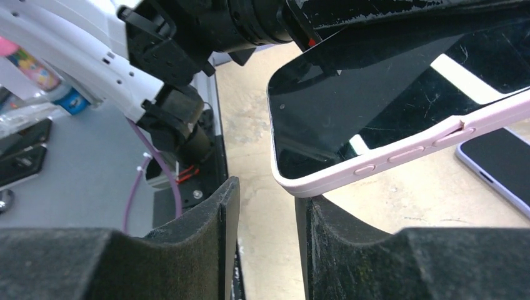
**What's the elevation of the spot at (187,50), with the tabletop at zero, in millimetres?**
approx. 244 mm

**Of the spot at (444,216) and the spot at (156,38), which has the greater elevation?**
the spot at (156,38)

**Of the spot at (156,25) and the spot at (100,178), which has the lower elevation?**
the spot at (100,178)

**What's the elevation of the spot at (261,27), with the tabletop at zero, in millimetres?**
approx. 263 mm

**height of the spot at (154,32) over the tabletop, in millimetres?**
approx. 259 mm

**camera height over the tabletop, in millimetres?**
approx. 358 mm

